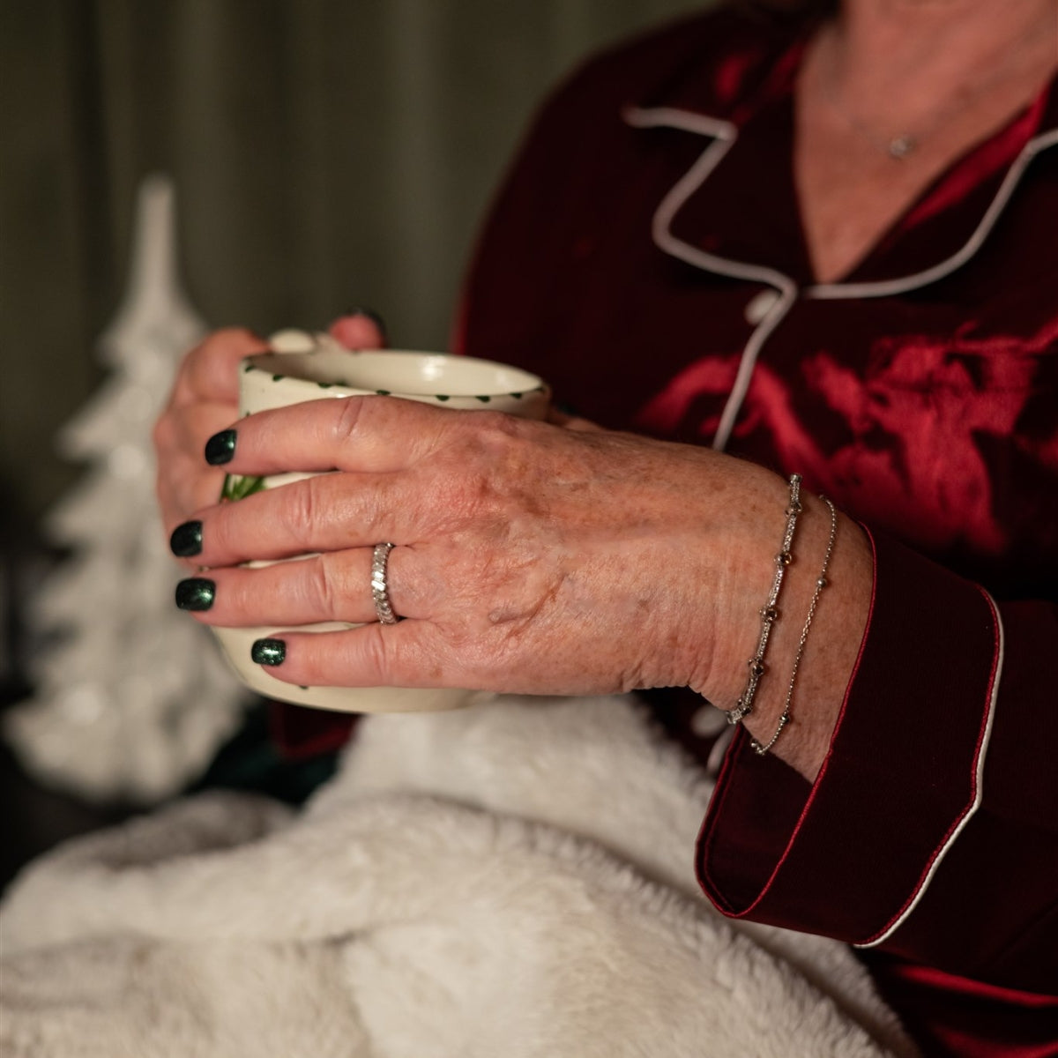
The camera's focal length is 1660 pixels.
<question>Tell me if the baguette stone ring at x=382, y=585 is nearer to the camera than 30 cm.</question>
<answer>No.</answer>
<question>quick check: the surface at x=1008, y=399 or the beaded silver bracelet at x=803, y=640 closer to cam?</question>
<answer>The beaded silver bracelet at x=803, y=640 is the nearer one.</answer>
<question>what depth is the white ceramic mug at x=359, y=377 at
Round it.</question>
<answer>The camera is 47 cm from the white ceramic mug at x=359, y=377.</answer>
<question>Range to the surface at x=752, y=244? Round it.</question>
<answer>Depth: 58 cm.</answer>
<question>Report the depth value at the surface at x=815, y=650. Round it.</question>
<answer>42 cm from the camera.</answer>
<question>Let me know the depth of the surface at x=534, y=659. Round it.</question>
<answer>I'd say 40 cm.</answer>
